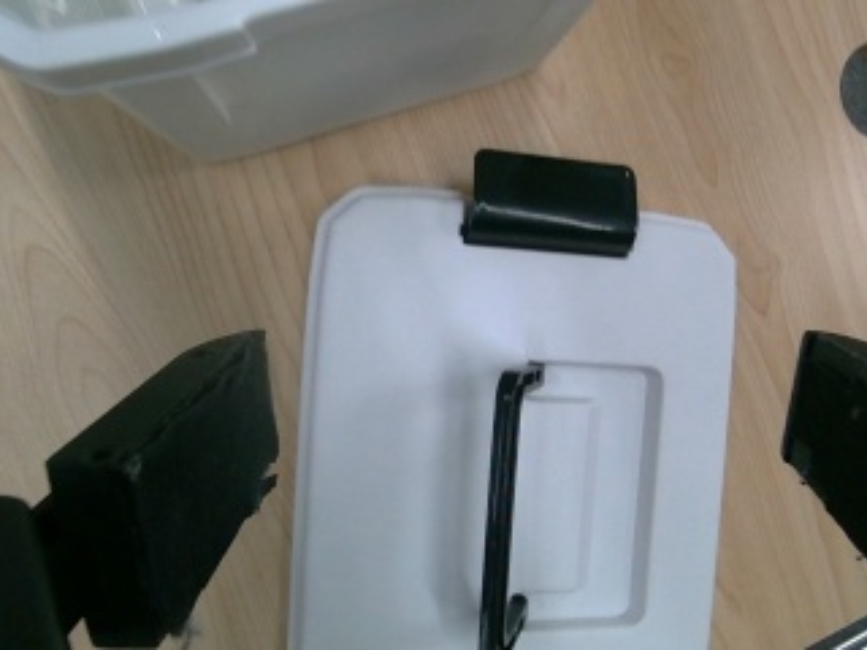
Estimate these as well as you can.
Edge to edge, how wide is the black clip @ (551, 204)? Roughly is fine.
4 cm.

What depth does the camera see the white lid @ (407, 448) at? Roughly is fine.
23 cm.

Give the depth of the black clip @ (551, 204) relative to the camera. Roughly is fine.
22 cm.

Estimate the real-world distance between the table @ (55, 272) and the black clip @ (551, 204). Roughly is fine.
19 cm.

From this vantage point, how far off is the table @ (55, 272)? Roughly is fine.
23 cm.

